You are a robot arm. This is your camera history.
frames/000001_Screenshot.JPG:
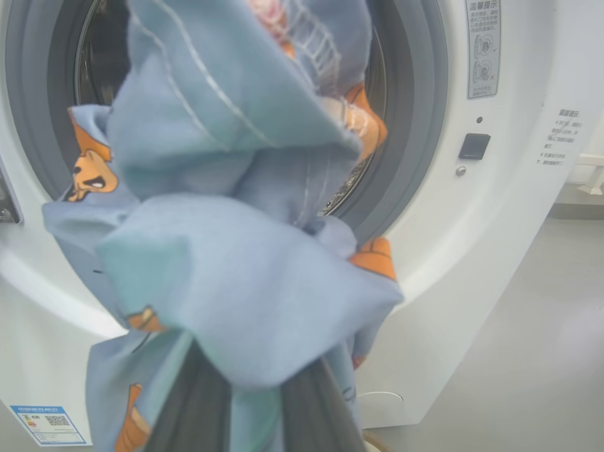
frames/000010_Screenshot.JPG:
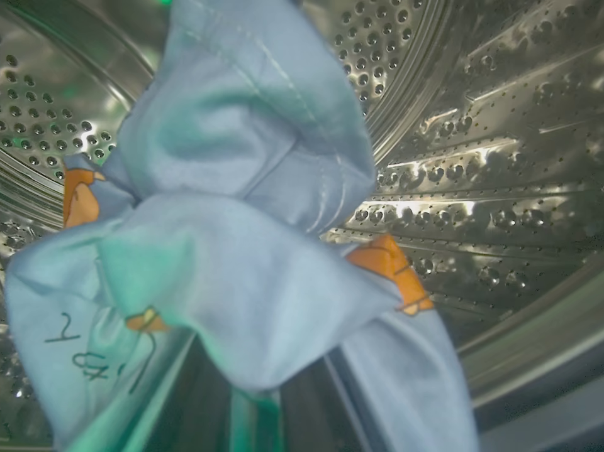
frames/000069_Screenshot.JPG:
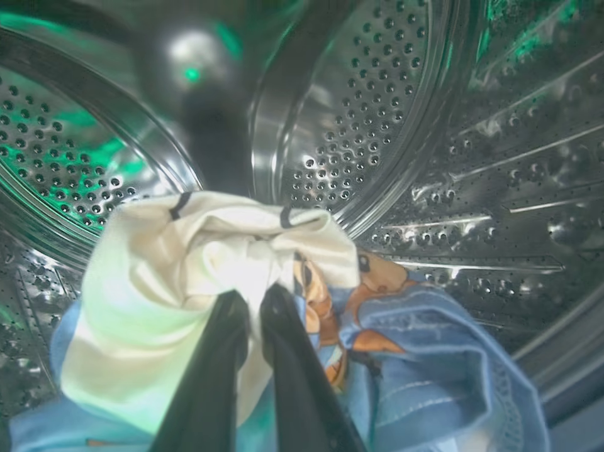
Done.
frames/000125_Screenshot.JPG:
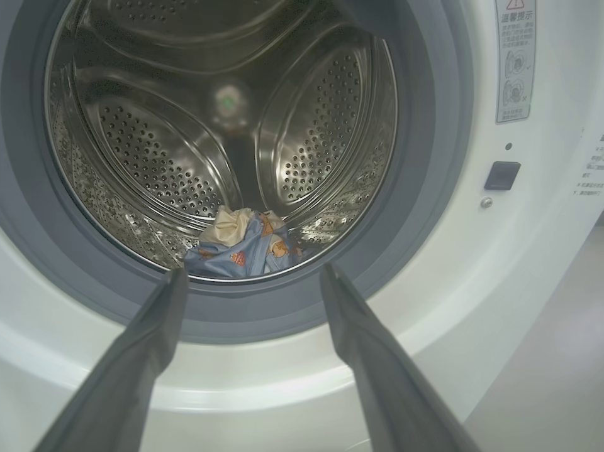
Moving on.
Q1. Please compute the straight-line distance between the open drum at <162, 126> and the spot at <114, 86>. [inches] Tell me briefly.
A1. ~3.7 in

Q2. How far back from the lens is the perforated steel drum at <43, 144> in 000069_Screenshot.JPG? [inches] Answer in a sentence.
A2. Its depth is about 11.0 in.

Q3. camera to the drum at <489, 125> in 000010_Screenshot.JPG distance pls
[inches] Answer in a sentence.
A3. That's 10.6 in.

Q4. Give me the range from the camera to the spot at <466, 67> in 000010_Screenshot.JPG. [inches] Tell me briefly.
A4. Somewhere near 11.6 in.

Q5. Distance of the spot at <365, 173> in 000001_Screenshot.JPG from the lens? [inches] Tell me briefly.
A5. About 12.1 in.

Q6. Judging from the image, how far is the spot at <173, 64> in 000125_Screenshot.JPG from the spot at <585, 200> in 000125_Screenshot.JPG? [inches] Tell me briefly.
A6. Around 20.8 in, point to point.

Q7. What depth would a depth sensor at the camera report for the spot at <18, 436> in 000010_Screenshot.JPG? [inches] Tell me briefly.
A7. 6.3 in from the camera.

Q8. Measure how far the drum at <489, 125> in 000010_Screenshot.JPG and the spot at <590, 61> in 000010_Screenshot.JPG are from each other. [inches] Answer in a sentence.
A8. They're about 2.7 in apart.

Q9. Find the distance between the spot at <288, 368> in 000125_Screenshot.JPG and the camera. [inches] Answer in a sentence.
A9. It's 12.5 in away.

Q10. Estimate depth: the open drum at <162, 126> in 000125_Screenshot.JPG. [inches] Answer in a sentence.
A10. I'd say 20.2 in.

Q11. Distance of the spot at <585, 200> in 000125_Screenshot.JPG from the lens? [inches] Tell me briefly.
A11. About 10.2 in.

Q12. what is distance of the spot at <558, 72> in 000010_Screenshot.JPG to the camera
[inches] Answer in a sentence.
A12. It's about 9.0 in away.

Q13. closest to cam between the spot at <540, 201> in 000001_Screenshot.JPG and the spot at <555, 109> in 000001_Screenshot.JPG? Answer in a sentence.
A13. It's the spot at <555, 109> in 000001_Screenshot.JPG.

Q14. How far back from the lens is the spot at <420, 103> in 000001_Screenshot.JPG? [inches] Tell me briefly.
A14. Depth: 10.3 in.

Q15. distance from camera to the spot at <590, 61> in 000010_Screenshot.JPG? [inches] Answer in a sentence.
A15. I'd estimate 8.3 in.

